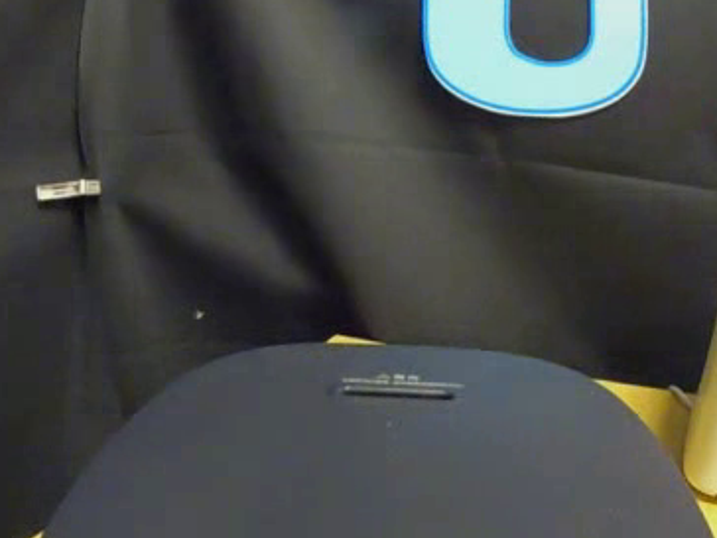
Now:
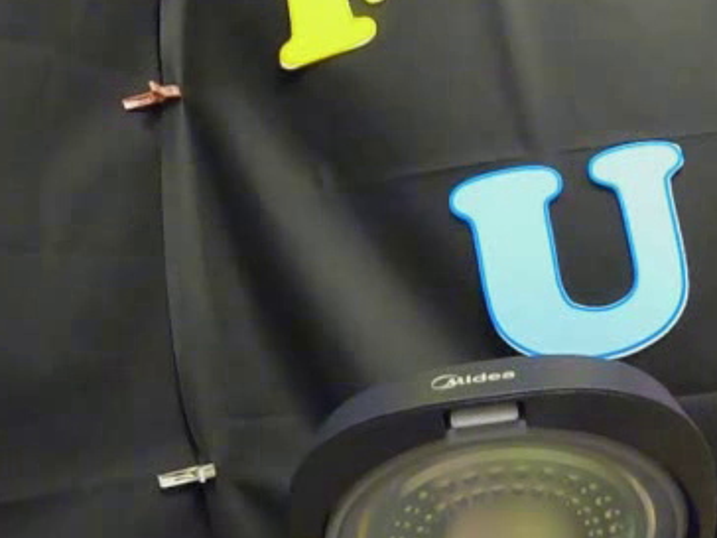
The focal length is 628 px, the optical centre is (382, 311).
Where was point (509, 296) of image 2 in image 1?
[449, 33]
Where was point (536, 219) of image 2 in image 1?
out of view
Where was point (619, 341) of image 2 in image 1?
[560, 101]
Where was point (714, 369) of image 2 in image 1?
[655, 158]
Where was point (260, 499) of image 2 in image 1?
[143, 223]
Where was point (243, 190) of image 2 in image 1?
out of view
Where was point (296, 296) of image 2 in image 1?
[218, 17]
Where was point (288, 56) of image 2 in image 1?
out of view
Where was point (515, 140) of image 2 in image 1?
out of view
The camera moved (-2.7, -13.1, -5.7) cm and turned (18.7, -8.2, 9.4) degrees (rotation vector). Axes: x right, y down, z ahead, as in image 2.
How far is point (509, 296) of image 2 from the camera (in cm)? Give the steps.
Match in image 1: (449, 33)
Lens distortion: too large to triangulate
Depth by eye ~ 84.4 cm
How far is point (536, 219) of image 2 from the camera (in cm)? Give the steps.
Match in image 1: out of view, so can't triangulate
Depth by eye ~ 83.4 cm
